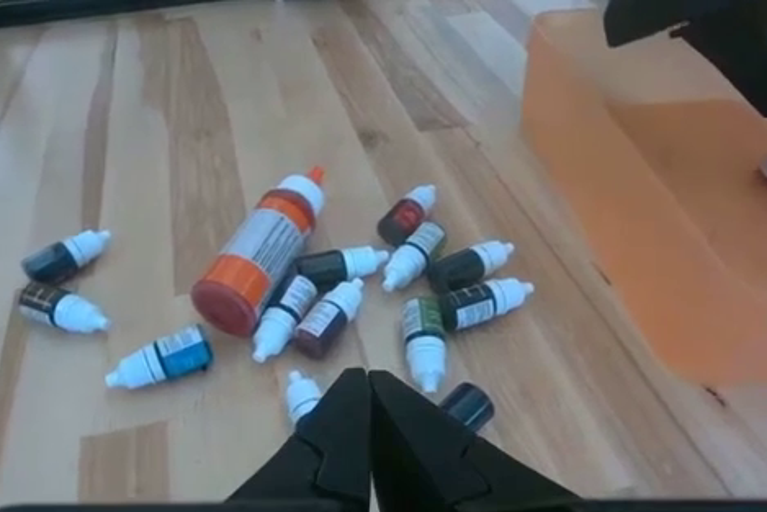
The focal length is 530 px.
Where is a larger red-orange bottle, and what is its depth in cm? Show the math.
Location: (233, 291)
Edges: (238, 230), (291, 262)
Size in pixels = √((291 - 238)² + (262 - 230)²) = 62 px
True size ≈ 3.1 cm
Distance from the camera = focal length × true size / size in pixels = 530 × 3.1 / 62 = 26.5 cm
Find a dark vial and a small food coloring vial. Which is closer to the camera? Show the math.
Dark vial: pixel (468, 406), depth ≈ 21.8 cm
Small food coloring vial: pixel (61, 259), depth ≈ 28.6 cm
Comparison: 21.8 < 28.6
Answer: dark vial
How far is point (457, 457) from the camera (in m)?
0.068
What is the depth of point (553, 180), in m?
0.337
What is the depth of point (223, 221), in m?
0.323
